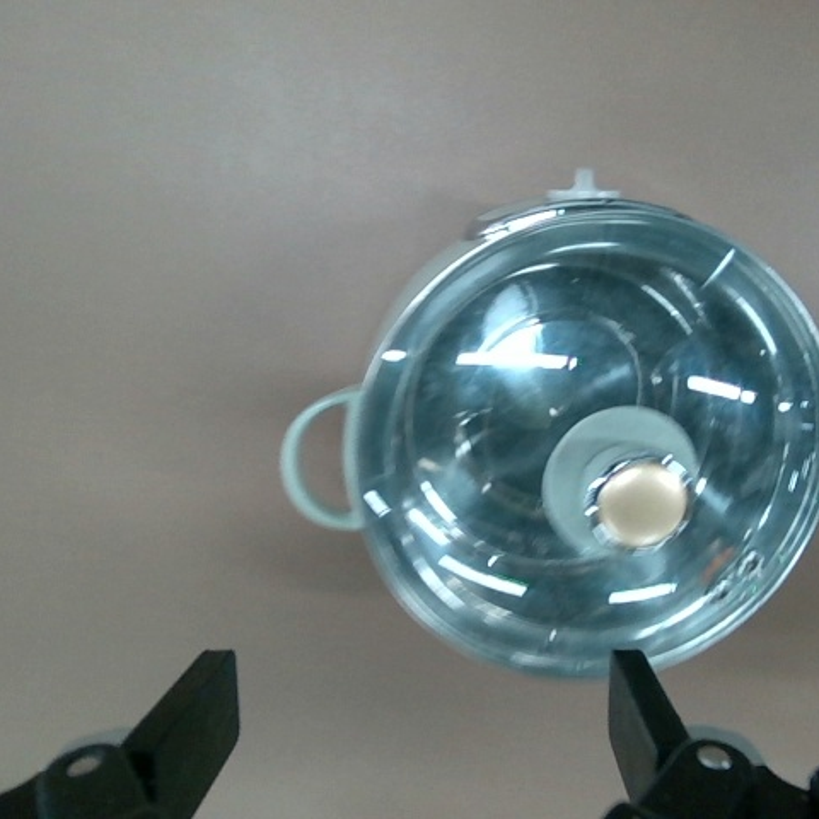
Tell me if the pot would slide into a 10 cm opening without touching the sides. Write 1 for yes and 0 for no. 0
